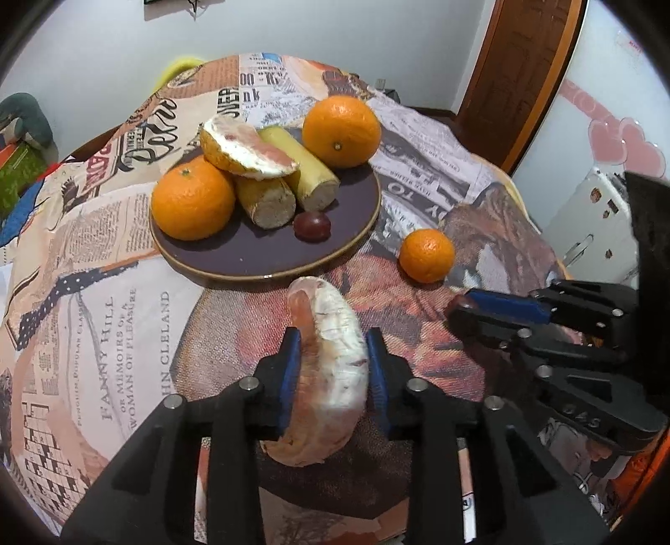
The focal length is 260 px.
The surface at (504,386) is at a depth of 12.3 centimetres.
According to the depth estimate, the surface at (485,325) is 12.1 centimetres from the camera.
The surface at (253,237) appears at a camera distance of 17.9 centimetres.
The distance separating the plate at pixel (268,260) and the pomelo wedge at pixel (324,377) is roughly 9.0 centimetres.
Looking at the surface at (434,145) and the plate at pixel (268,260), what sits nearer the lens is the plate at pixel (268,260).
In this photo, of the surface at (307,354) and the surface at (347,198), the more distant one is the surface at (347,198).
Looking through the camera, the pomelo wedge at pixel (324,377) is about 10.0 centimetres away.
